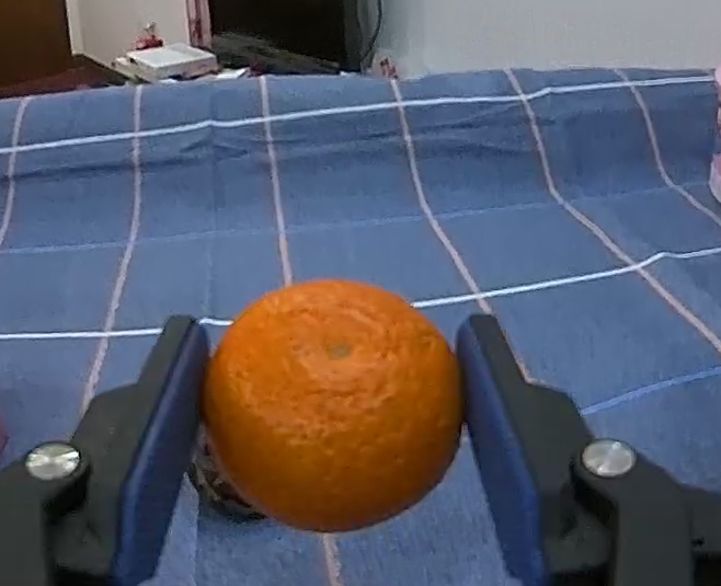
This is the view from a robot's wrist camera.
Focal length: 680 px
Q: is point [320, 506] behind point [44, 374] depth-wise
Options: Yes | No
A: No
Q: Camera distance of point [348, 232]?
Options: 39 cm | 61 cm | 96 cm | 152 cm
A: 39 cm
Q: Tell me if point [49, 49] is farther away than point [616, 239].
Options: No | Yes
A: Yes
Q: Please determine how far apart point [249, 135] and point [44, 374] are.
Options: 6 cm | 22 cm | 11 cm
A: 22 cm
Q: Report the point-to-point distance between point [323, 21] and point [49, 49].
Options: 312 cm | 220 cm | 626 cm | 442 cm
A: 312 cm
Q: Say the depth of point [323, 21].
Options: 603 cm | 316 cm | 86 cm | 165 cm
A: 165 cm
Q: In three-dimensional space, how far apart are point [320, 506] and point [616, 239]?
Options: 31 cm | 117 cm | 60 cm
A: 31 cm
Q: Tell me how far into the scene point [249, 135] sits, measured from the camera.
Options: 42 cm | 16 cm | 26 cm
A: 42 cm
